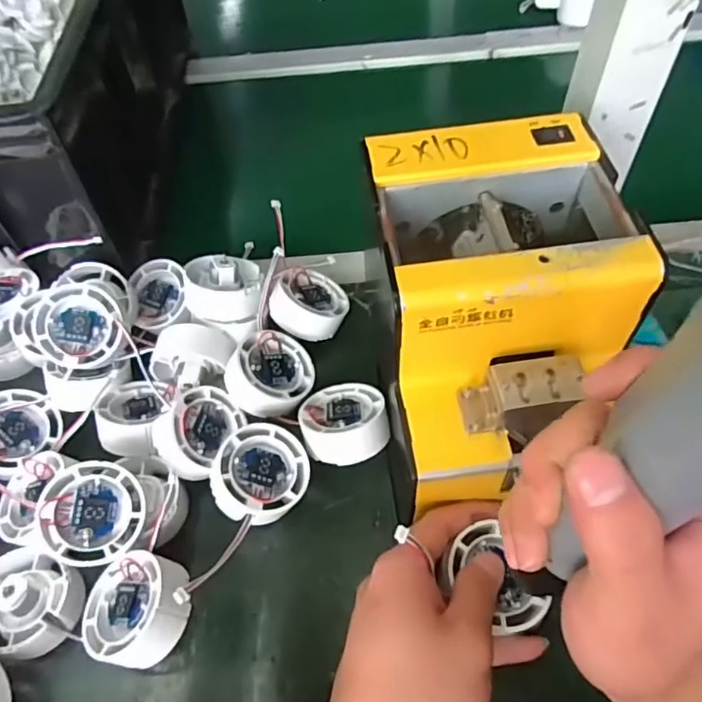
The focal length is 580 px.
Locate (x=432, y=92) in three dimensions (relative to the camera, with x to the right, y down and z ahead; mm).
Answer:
(151, -481, 1080)

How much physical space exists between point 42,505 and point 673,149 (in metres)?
1.124

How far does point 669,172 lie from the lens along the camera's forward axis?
105.3 cm

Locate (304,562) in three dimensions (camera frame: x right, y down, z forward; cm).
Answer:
(-2.7, 12.3, 33.2)

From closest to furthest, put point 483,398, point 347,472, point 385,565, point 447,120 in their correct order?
point 385,565
point 483,398
point 347,472
point 447,120

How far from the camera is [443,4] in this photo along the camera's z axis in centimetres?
97.2

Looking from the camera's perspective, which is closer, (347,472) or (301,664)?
(301,664)

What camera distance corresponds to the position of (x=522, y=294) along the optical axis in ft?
0.857

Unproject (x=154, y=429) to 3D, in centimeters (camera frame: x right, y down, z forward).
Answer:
(-11.9, 4.8, 34.7)

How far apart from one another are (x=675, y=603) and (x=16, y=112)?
38.2 cm

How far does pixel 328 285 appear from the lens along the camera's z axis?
42.9 centimetres

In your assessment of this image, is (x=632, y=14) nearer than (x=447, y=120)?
Yes

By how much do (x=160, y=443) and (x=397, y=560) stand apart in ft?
0.536

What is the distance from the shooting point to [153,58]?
0.589 metres

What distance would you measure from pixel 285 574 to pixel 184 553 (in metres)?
0.063

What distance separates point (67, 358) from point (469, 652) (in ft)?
0.950

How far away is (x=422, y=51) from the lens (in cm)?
67.6

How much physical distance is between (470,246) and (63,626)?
30.7cm

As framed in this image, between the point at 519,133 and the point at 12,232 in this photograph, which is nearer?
the point at 519,133

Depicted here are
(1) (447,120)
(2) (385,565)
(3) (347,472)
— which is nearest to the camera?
(2) (385,565)

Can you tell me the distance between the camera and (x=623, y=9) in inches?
12.03

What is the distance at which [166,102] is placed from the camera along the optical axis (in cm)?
59.8

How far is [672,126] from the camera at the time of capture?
1.012 meters
